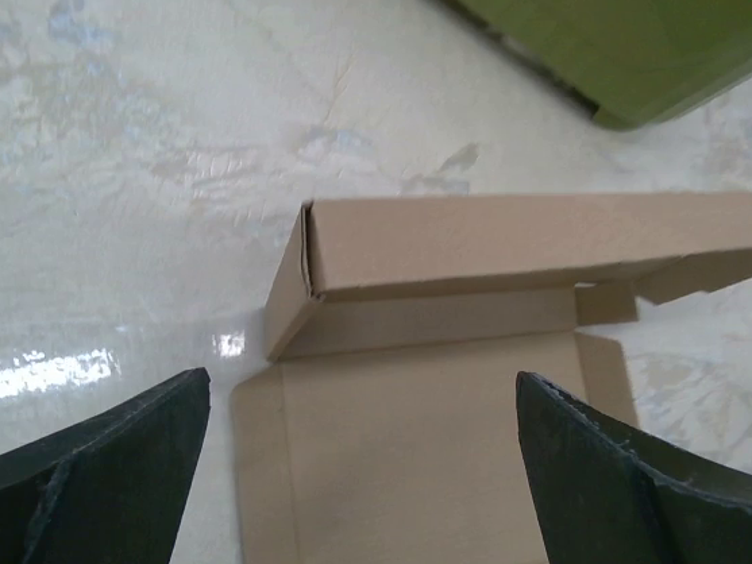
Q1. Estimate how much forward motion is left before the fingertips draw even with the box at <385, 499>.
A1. 2.4 centimetres

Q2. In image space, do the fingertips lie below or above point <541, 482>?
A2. above

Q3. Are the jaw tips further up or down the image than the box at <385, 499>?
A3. up

